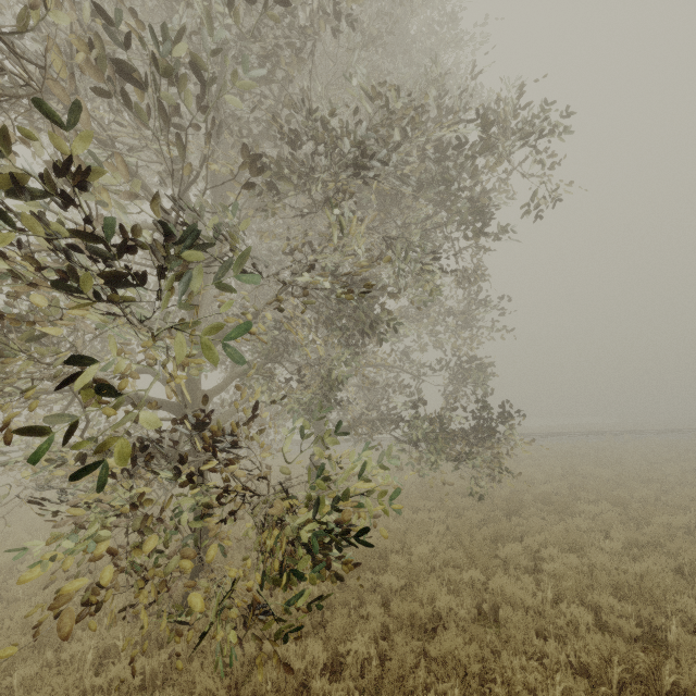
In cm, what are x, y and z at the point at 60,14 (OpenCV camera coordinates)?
(-187, -217, 227)

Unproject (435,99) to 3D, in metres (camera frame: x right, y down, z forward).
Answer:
(1.83, -5.18, 7.26)

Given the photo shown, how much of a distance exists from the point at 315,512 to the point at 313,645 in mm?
3921

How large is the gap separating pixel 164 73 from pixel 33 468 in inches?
181

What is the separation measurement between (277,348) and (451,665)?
20.2 ft

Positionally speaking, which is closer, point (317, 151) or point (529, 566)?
point (317, 151)

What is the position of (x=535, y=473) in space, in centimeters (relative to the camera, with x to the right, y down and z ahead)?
(896, 600, 1662)

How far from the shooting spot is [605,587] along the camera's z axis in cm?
658

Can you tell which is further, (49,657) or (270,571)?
(49,657)

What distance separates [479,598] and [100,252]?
26.4 feet

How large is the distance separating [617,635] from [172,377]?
316 inches

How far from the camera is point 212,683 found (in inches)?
168

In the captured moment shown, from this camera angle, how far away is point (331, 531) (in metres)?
2.74

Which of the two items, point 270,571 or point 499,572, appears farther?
point 499,572

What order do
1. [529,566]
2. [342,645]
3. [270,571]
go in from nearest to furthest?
[270,571] → [342,645] → [529,566]

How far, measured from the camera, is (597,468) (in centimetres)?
1591

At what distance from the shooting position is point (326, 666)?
4.97 metres

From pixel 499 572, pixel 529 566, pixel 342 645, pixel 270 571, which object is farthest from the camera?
pixel 529 566

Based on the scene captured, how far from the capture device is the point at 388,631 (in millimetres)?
5793

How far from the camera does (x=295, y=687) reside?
4254 millimetres

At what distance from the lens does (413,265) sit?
18.1 feet

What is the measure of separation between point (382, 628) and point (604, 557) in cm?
522

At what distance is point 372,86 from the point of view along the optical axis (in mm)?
4613
